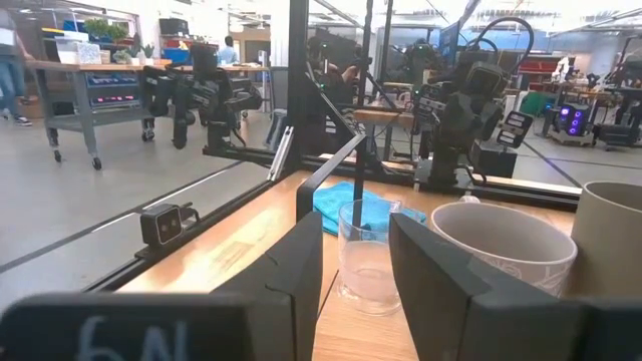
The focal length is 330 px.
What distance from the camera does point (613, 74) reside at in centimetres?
411.4

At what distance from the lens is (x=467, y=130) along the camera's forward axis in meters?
0.510

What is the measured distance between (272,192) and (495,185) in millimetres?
503

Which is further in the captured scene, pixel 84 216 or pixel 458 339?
pixel 84 216

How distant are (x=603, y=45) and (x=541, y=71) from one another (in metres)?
0.698

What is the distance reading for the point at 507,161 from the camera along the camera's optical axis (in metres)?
2.126

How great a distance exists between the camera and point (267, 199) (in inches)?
25.73

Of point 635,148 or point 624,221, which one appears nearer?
point 624,221

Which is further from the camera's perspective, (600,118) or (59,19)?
(600,118)

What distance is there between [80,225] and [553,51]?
5511 millimetres

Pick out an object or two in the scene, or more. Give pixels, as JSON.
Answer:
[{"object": "glass", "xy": [370, 250]}]

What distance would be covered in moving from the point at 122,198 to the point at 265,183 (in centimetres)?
226.3

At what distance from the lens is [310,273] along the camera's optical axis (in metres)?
0.078

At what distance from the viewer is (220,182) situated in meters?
2.942

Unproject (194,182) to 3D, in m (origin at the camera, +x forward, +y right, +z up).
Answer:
(2.902, -1.122, -0.006)

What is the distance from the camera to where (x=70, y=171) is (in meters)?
2.993

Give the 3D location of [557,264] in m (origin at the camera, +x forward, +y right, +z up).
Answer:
(0.216, 0.159, -0.055)

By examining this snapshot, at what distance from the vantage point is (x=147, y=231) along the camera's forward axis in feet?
1.412
